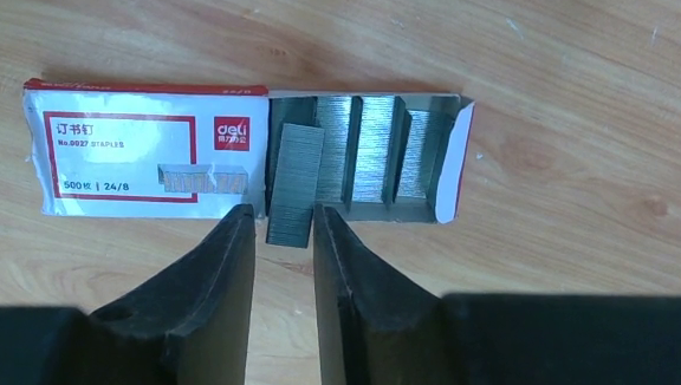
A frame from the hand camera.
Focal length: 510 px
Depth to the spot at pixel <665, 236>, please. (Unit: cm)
18.5 cm
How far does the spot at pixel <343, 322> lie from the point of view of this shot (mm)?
82 mm
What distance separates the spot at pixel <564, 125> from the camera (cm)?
16.3 cm
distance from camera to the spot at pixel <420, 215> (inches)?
6.4 in
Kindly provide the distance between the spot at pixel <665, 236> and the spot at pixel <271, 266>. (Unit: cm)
13.3 cm
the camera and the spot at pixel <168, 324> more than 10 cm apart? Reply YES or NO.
NO
